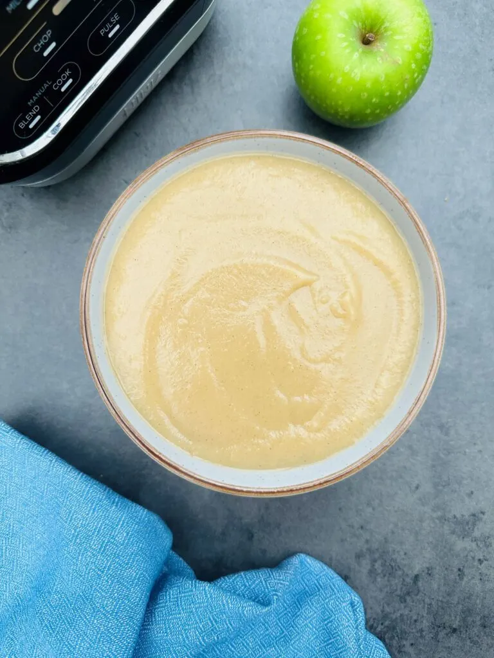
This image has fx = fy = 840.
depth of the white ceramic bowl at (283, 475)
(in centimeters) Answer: roughly 40.9 cm
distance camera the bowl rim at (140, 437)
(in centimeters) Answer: roughly 39.6 cm
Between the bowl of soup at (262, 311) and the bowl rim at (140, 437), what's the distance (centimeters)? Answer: roughly 8.3 cm
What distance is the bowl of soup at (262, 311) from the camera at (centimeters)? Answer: roughly 39.7 cm
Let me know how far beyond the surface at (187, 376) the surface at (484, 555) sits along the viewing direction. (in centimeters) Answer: roughly 8.4 cm
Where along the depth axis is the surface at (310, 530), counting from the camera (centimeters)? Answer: roughly 48.2 cm
